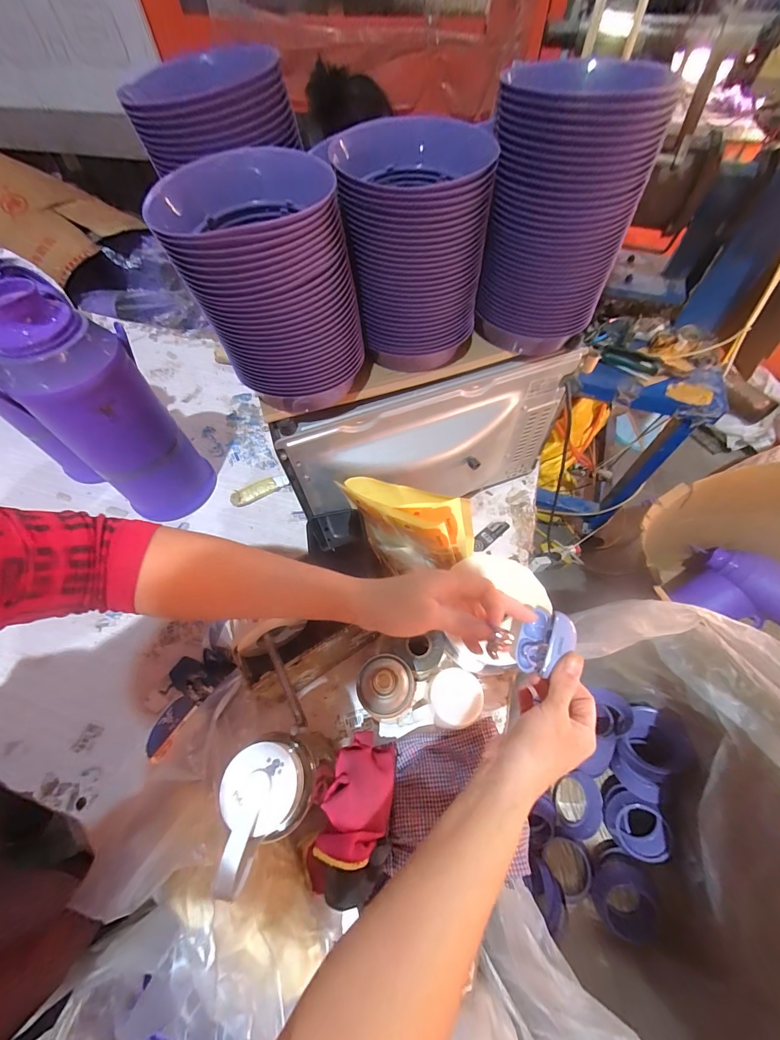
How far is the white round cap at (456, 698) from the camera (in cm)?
48.4
